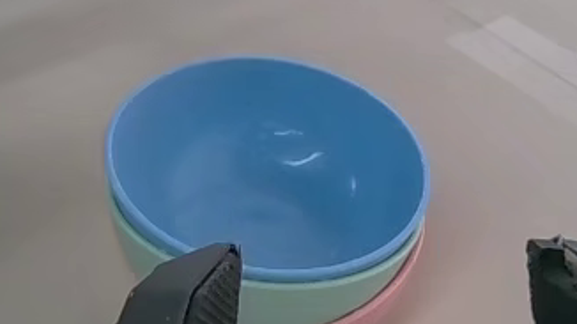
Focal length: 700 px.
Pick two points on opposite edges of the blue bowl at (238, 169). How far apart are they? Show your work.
Real size ≈ 12.9 cm
Endpoints: (107, 169), (427, 169)
Size in pixels = 427 - 107 = 320 px
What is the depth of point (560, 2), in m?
0.53
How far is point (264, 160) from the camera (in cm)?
33.9
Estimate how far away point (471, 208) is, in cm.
38.2
